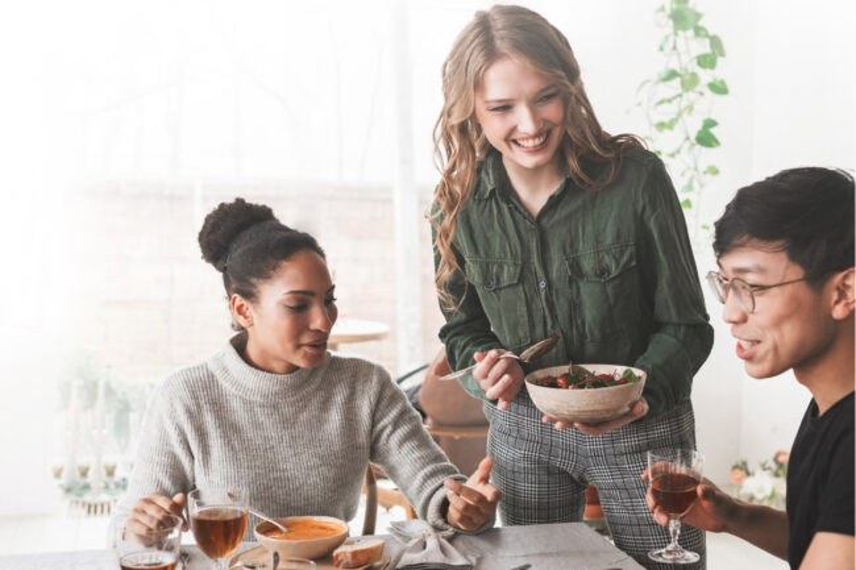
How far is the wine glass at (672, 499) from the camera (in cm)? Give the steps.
Edges: (674, 448), (674, 564)
Physical span ~ 19.3 cm
Span in the image = 564 - 448 = 116 px
Focal length ~ 920 px
Depth = focal length * physical span / span in the image = 920 * 19.3 / 116 = 153.1 cm
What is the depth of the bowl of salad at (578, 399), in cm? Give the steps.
Edges: (525, 385), (644, 385)
Physical span ~ 21.1 cm
Span in the image = 644 - 525 = 119 px
Depth = focal length * physical span / span in the image = 920 * 21.1 / 119 = 163.1 cm
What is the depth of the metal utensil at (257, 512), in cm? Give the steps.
Edges: (227, 493), (288, 532)
Physical span ~ 12.2 cm
Span in the image = sqrt((288 - 227)**2 + (532 - 493)**2) = 72 px
Depth = focal length * physical span / span in the image = 920 * 12.2 / 72 = 155.9 cm
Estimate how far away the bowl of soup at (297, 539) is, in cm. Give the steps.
Edges: (254, 536), (348, 536)
Physical span ~ 15.3 cm
Span in the image = 348 - 254 = 94 px
Depth = focal length * physical span / span in the image = 920 * 15.3 / 94 = 149.7 cm
